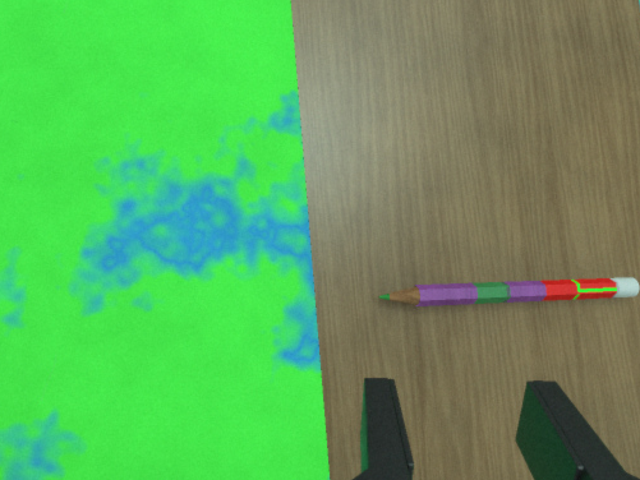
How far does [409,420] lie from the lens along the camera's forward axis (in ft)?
0.912

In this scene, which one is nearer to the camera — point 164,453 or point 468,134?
point 164,453

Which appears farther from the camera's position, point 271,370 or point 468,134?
point 468,134

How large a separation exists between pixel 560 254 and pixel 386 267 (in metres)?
0.102

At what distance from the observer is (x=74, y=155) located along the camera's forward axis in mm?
255

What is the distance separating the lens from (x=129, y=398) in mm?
246

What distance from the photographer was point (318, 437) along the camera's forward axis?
265mm

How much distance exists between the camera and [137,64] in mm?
269

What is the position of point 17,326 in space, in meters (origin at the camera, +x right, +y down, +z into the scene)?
(-0.130, 0.037, 0.238)

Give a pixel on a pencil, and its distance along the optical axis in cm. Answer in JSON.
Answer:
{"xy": [515, 291], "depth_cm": 29.3}

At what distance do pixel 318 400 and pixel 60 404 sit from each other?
0.375 ft

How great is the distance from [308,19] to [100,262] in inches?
6.38

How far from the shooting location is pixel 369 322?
280 mm

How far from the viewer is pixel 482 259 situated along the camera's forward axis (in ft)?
0.990

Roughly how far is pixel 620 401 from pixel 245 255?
217mm

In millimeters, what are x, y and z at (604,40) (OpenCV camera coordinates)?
(170, -120, 346)

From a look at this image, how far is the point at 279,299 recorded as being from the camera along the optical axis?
0.270 m
